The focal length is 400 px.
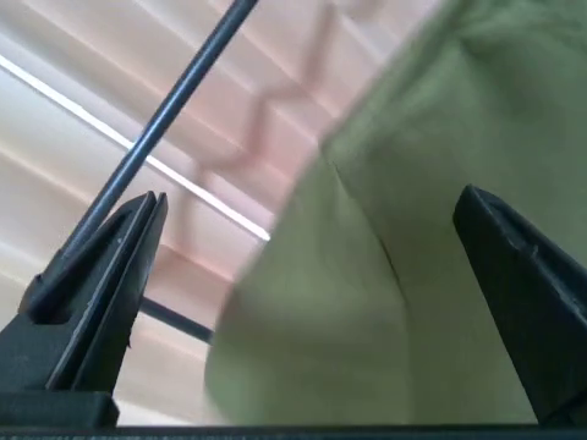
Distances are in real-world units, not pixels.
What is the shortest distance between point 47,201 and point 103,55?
0.235 metres

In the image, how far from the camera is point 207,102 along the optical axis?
0.671 meters

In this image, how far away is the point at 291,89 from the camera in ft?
2.346

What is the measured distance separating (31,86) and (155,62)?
176mm

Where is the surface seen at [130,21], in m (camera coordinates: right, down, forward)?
(-0.239, -0.291, 0.583)

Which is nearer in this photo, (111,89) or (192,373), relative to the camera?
(111,89)

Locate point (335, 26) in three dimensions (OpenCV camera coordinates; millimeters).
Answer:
(72, -337, 704)

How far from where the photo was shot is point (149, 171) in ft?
2.073

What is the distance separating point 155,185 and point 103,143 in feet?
0.323

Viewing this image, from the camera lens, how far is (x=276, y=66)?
696 millimetres

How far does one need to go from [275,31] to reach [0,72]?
40.8cm

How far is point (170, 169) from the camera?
0.639 meters

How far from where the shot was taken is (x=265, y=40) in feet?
2.213

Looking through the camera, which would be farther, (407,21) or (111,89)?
(407,21)

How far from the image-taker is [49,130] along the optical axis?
57.2 cm

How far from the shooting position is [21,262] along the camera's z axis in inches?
23.30

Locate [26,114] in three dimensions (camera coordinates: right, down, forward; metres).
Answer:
(-0.375, -0.149, 0.554)

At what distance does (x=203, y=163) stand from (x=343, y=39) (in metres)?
0.330

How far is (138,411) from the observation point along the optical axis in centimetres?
73.3

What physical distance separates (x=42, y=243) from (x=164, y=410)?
0.384 metres
